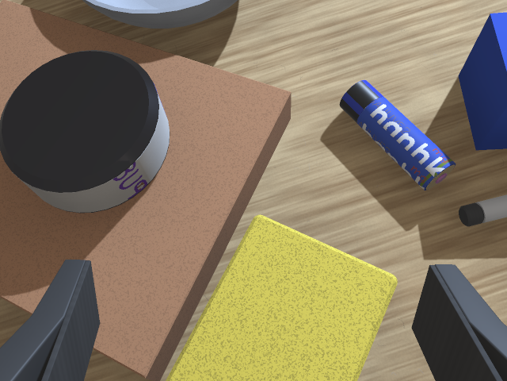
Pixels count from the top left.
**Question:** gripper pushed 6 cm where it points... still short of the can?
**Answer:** Yes

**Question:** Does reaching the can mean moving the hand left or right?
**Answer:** Left

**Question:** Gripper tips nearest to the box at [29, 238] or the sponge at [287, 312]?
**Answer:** The sponge

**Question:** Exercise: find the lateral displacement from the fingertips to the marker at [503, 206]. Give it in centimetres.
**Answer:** Right: 13.8 cm

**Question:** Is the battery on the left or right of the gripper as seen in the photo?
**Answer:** Right

